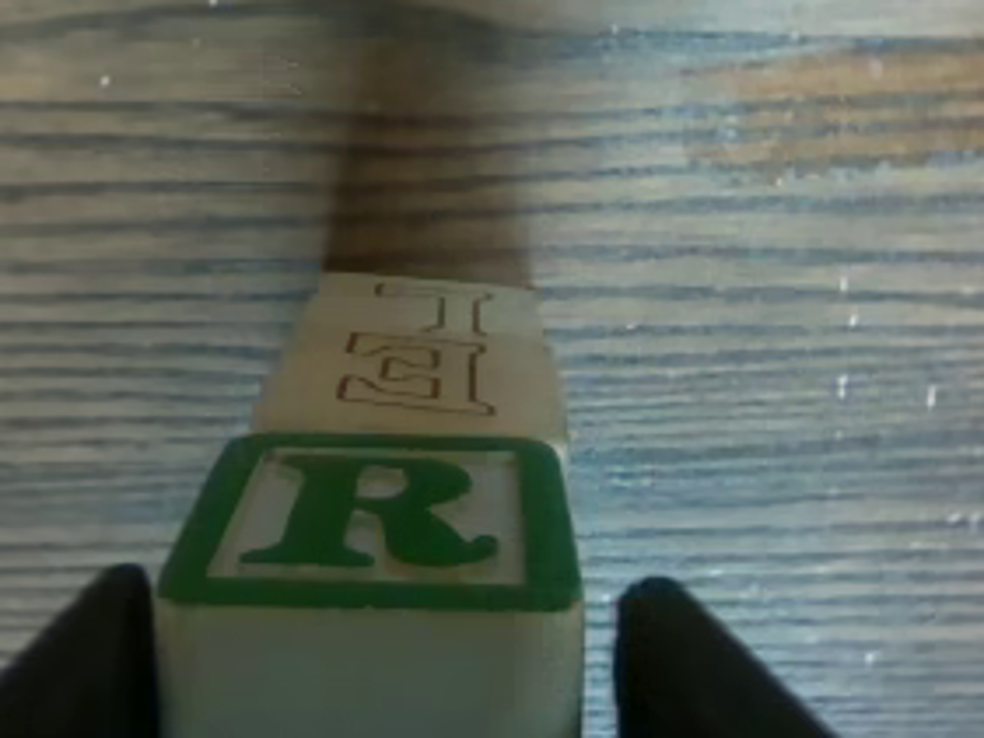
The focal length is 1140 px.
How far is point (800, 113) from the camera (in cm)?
15.6
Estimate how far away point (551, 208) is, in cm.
16.0
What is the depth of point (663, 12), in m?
0.154
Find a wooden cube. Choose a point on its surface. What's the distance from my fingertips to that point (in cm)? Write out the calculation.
Where the fingertips would meet: pixel (418, 632), depth ≈ 9.5 cm
Wooden cube: pixel (372, 617), depth ≈ 7.8 cm
Forward = object depth − fingertip depth = 7.8 − 9.5 = -1.7 cm
Right of the fingertips ≈ -0.3 cm
Down from the fingertips ≈ -0.7 cm
Distance = √(forward² + right² + down²) = √((-1.7)² + (-0.3)² + (-0.7)²) = 1.9 cm
